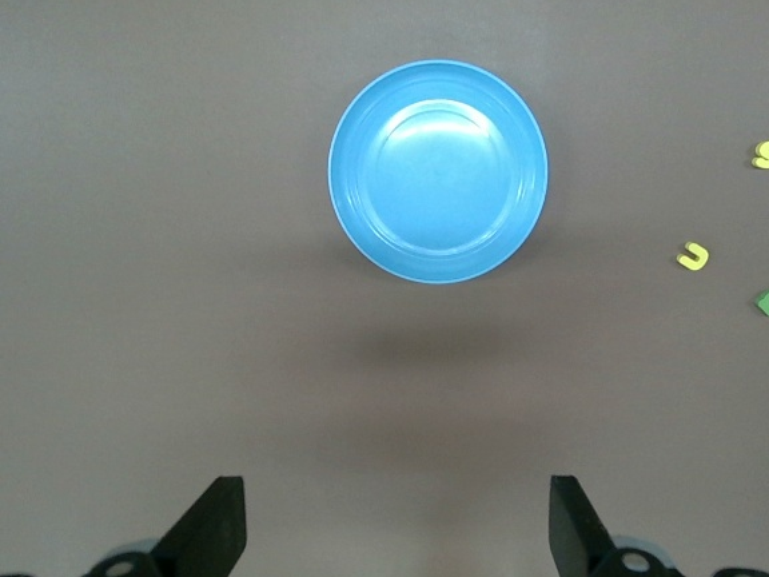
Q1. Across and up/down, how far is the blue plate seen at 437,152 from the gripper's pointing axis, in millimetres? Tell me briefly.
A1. Go 15 mm to the right and 163 mm up.

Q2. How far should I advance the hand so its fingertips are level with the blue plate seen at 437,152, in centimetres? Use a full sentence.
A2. The remaining forward travel before the fingers are even with the blue plate seen at 437,152 is 33 cm.

